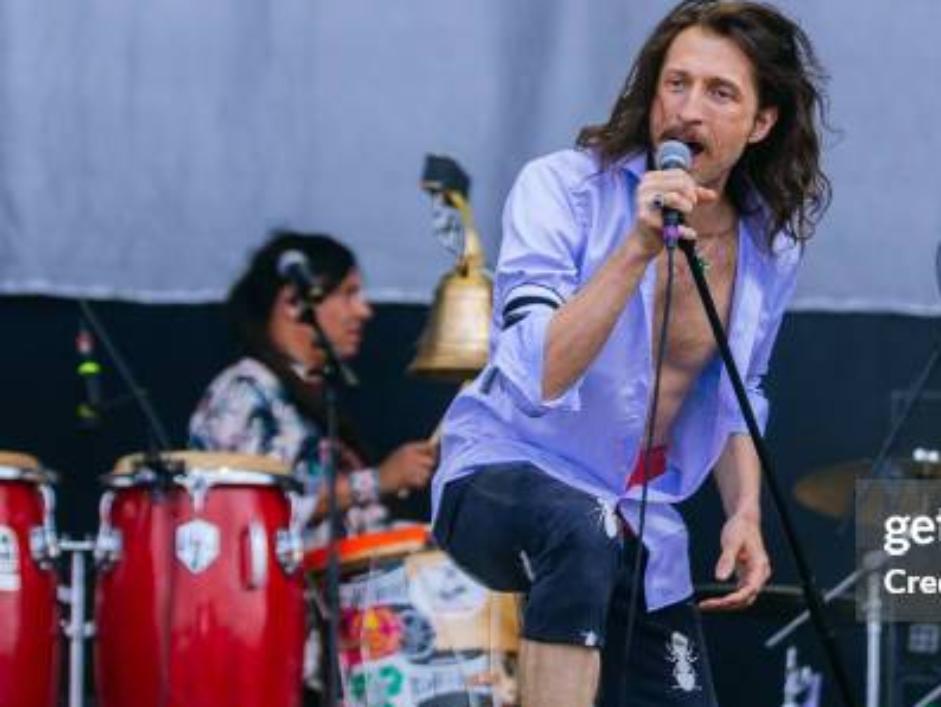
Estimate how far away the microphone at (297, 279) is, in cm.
1113.2
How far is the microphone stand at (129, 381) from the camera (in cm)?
1190.5
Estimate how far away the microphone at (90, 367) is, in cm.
1199.2
